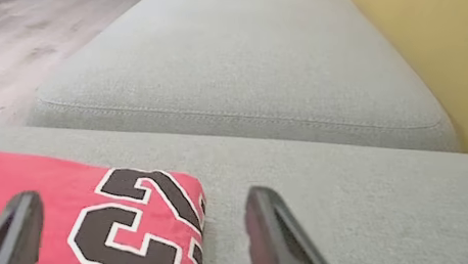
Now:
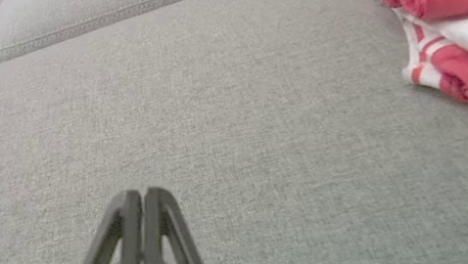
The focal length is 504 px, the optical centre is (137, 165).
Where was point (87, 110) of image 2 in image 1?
hidden
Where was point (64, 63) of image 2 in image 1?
hidden
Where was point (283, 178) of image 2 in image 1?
out of view
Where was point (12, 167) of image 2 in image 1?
out of view
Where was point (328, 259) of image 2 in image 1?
out of view
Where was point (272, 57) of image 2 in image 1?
out of view
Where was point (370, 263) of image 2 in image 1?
out of view
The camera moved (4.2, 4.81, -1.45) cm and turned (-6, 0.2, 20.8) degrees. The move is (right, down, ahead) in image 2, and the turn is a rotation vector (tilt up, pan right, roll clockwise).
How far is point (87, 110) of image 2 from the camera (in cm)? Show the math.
Same point in image 1: hidden, so can't triangulate
Estimated depth ~ 30.3 cm
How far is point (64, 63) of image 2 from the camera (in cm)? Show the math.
Same point in image 1: hidden, so can't triangulate
Estimated depth ~ 38.6 cm
